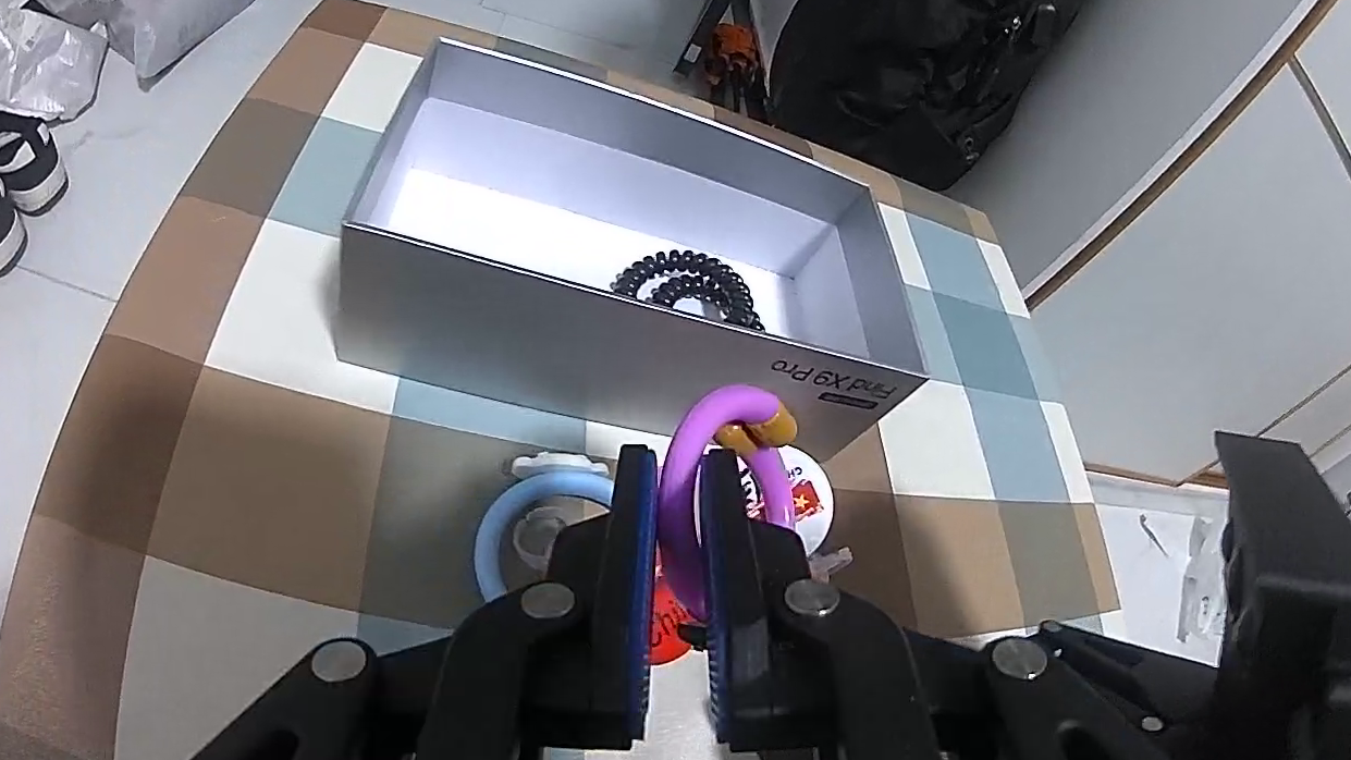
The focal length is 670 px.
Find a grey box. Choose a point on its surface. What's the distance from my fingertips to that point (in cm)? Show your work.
Where the fingertips would meet: at (670, 481), depth ≈ 13.1 cm
Grey box: at (513, 185), depth ≈ 25.9 cm
Ahead = object depth - fingertip depth = 25.9 - 13.1 = 12.8 cm
Right of the fingertips ≈ -6.3 cm
Down from the fingertips ≈ -8.3 cm
Total distance = sqrt(ahead^2 + right^2 + down^2) = sqrt(12.8^2 + (-6.3)^2 + (-8.3)^2) = 16.5 cm
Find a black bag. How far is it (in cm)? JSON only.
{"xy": [931, 13], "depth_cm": 47.7}
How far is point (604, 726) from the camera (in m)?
0.064
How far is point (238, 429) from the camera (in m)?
0.164
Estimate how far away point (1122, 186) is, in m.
0.425
